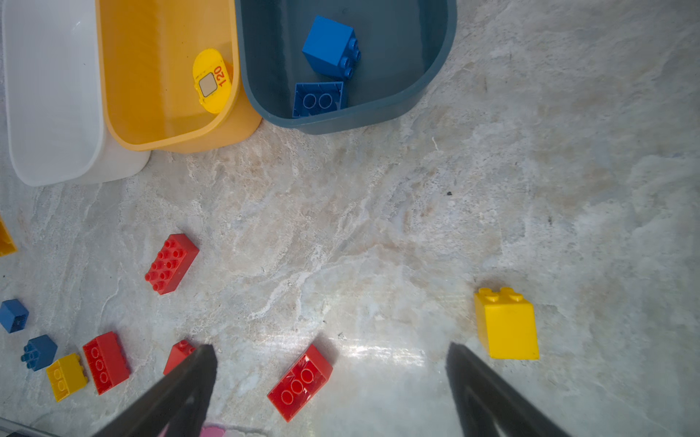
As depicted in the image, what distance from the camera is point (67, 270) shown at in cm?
36.8

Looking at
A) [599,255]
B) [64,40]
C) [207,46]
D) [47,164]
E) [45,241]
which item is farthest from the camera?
[45,241]

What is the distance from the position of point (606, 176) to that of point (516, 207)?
6.4 centimetres

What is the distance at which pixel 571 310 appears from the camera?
0.645 feet

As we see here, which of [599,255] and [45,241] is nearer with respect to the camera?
[599,255]

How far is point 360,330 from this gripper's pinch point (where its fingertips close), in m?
0.16

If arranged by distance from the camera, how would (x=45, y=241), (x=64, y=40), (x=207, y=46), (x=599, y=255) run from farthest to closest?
(x=45, y=241) → (x=64, y=40) → (x=207, y=46) → (x=599, y=255)

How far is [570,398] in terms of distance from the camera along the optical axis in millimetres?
197

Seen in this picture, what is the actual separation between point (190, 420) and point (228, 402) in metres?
0.26

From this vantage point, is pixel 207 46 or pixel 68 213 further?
pixel 68 213

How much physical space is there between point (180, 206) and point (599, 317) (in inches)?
16.69

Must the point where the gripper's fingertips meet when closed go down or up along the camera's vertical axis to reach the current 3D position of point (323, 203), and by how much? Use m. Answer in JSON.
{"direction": "up", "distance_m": 0.065}

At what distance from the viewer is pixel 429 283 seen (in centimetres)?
22.6

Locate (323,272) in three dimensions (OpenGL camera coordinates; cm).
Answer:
(-0.9, -5.3, -25.5)

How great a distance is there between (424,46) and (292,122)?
0.14 meters

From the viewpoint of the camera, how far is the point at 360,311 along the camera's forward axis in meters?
0.24

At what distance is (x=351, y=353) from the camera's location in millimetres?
247

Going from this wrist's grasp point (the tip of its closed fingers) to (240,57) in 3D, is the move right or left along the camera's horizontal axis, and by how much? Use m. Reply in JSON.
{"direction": "left", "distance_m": 0.074}

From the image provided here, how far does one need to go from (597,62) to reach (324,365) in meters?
0.33

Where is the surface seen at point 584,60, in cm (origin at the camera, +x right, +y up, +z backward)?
(19.9, 11.6, -19.3)

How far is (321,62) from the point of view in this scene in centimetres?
22.3

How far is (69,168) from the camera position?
336mm

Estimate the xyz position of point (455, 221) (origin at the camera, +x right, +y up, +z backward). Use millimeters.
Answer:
(111, -3, -220)

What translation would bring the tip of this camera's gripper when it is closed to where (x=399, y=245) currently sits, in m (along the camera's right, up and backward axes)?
(0.066, 0.026, -0.139)

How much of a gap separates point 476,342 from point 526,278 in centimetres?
6.7

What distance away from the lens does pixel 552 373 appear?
0.20 m
